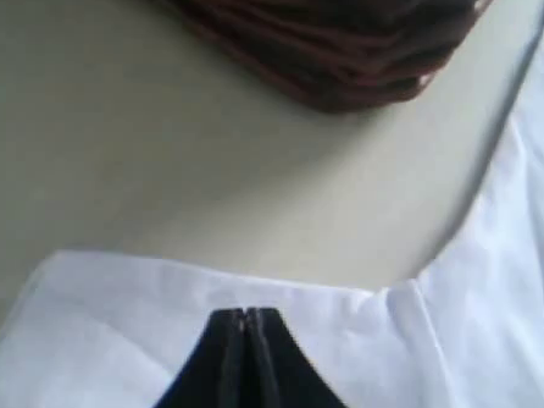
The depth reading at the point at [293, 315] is 16 centimetres.
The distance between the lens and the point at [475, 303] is 17 centimetres.
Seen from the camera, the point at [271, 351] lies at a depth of 10 centimetres.
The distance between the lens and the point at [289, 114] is 19 centimetres.
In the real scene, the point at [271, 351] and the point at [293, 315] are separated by 7 centimetres, point to point.
